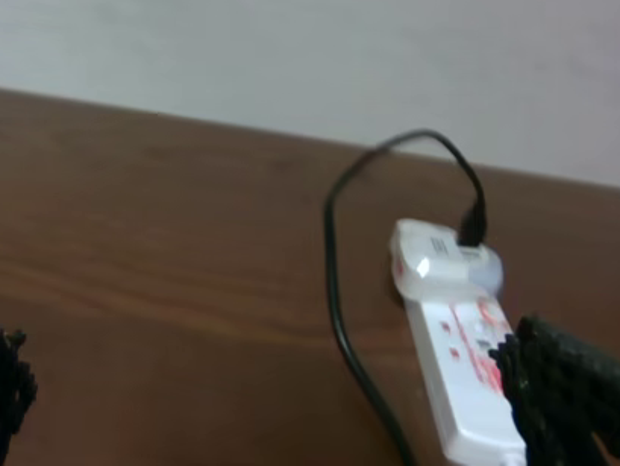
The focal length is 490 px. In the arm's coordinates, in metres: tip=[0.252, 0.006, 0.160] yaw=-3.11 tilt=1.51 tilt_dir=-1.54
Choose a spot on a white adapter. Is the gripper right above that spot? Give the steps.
White adapter: pixel (447, 277)
Spot straight below the gripper: below the image
Gap right in the image ≈ 0.142 m
Gap up in the image ≈ 0.196 m
Image right, in the arm's axes = (cos(yaw), sin(yaw)) = (cos(-3.11), sin(-3.11)) = (-1.000, -0.032)
Image up, in the arm's axes = (-sin(yaw), cos(yaw)) = (0.032, -1.000)
Move = gap right × image right + gap up × image up = 0.142 × (-1.000, -0.032) + 0.196 × (0.032, -1.000) = (-0.136, -0.201) m
Target = tip + move = (0.252, 0.006) + (-0.136, -0.201) = (0.116, -0.195) m
Length of the move = √((-0.136)² + (-0.201)²) = 0.243 m
Lined up (within 0.02 m)? 0.243 ≥ 0.02, so no
